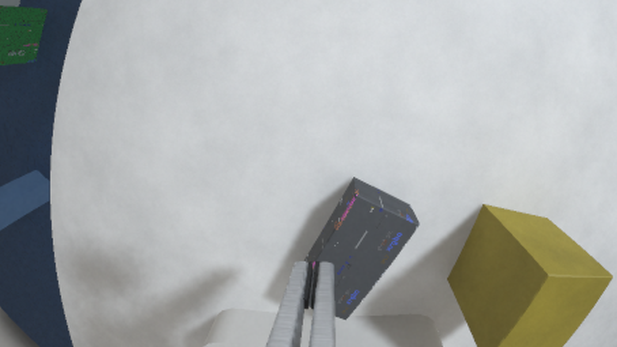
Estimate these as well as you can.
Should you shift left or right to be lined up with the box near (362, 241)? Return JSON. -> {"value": "right"}
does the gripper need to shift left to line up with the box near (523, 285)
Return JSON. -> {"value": false}
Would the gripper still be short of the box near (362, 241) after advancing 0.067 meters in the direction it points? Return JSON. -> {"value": false}
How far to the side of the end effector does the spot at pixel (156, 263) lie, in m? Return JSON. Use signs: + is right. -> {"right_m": -0.149}
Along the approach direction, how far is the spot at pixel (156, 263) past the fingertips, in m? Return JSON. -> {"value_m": 0.072}
